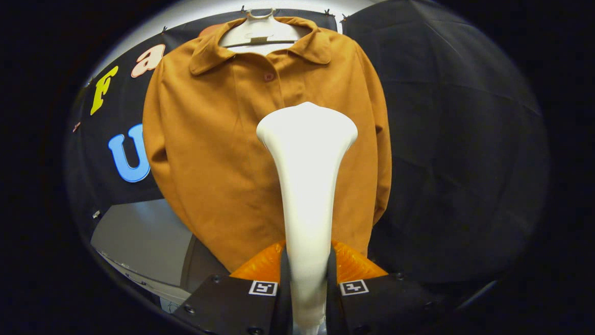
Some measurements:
Depth check: is the white flared-head garment steamer at (306, 183) in front of the rust-orange collared jacket at (224, 147) from the camera's point of view? Format: JSON
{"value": true}
Which of these two is further from the camera: the spot at (323, 199), the spot at (207, 91)? Format: JSON
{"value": "spot at (207, 91)"}
Between the white flared-head garment steamer at (306, 183) and the spot at (207, 91), how far is it? Report lengths in centimetres. Format: JSON
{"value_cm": 22.1}
Depth to the spot at (362, 109), please. Report lengths in centimetres. Format: JSON
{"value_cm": 25.9}
Can you see whether the spot at (410, 200) or the spot at (374, 116) is farther from the camera? Format: JSON
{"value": "spot at (410, 200)"}
need distance the spot at (315, 63) to the rust-orange collared jacket at (224, 147)
Report lengths in centimetres. Format: JSON
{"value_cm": 20.6}
Out of the spot at (315, 63) and the spot at (310, 229), which one is the farther away? Format: JSON
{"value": "spot at (315, 63)"}
